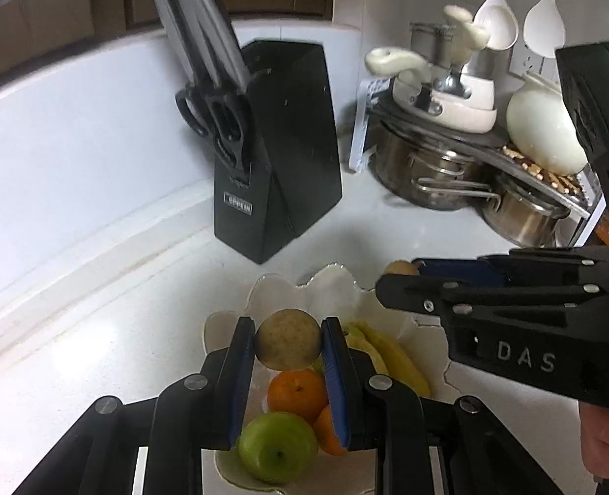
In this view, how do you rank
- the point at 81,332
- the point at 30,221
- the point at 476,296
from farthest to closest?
the point at 81,332 > the point at 30,221 > the point at 476,296

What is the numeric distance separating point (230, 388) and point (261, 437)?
11.1 cm

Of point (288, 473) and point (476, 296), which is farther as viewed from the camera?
point (288, 473)

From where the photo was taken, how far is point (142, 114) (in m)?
0.25

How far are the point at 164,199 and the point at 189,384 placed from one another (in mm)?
300

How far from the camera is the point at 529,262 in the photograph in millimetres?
124

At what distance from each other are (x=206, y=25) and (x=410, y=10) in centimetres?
44.2

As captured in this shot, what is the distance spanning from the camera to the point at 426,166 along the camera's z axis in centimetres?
40.1

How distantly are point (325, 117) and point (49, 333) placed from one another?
0.39 metres

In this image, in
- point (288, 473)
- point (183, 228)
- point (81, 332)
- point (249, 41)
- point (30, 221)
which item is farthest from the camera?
point (183, 228)

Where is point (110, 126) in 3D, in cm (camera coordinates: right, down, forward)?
(-18.5, -11.7, 22.9)

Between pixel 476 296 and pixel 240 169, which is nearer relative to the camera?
pixel 476 296

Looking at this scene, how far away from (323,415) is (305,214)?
238 millimetres

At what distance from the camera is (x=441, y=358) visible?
0.683 ft

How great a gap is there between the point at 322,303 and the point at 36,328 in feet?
1.07

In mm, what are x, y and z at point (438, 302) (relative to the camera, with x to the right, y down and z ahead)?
(57, 23, 118)

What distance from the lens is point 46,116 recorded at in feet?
0.56

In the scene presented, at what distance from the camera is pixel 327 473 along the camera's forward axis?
0.16m

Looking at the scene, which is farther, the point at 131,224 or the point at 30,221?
the point at 131,224

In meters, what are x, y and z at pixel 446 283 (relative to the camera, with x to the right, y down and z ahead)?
(0.061, 0.015, 0.119)

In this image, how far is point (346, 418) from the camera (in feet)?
0.22

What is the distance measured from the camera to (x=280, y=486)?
14.3 cm

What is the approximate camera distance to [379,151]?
0.47 metres
